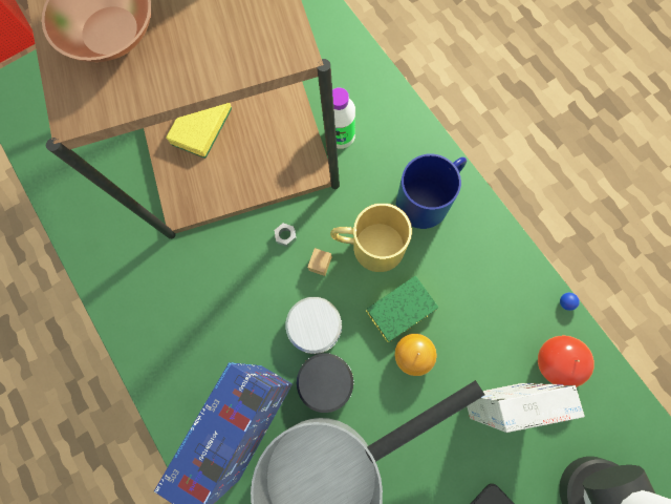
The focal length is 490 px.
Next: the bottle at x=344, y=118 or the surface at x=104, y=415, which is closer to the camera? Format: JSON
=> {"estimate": "bottle at x=344, y=118"}
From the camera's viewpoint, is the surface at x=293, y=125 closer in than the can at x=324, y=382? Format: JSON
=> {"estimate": false}
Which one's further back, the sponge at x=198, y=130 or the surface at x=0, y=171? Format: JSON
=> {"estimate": "surface at x=0, y=171"}
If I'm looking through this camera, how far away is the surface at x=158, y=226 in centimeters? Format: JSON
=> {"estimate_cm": 75.7}
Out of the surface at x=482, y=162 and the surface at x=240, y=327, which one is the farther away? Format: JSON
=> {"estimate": "surface at x=482, y=162"}
